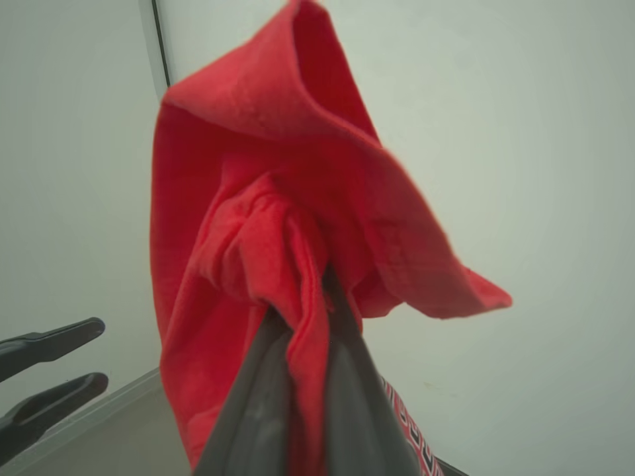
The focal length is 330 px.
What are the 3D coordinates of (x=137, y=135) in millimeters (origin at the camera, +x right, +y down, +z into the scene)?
(-397, -225, 735)

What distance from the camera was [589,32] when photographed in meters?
0.304

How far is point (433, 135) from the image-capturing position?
0.435 m

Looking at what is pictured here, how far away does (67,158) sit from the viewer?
2.090 ft

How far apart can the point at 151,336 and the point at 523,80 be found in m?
0.883

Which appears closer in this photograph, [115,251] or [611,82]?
[611,82]

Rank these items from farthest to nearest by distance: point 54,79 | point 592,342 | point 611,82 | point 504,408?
point 54,79
point 504,408
point 592,342
point 611,82

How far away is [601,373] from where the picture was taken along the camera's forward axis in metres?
0.368

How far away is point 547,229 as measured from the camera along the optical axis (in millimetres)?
375

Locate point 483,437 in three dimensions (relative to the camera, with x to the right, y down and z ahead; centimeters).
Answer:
(27.7, 33.1, 50.1)

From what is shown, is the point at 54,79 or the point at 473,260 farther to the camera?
the point at 54,79

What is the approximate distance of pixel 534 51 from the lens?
0.339 m

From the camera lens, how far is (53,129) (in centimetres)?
61.7

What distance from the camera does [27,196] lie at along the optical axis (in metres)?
0.595

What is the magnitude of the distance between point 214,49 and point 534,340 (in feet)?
2.458

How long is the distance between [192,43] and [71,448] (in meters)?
0.942

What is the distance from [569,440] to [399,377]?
0.265 m

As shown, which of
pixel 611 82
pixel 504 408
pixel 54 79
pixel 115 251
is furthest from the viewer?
pixel 115 251

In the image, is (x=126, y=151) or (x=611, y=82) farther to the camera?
(x=126, y=151)

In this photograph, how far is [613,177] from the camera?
321 millimetres

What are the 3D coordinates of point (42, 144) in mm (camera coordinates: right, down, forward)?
(-508, -173, 605)

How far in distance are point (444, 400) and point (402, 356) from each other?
0.331 feet

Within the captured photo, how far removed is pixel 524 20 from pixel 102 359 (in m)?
0.946
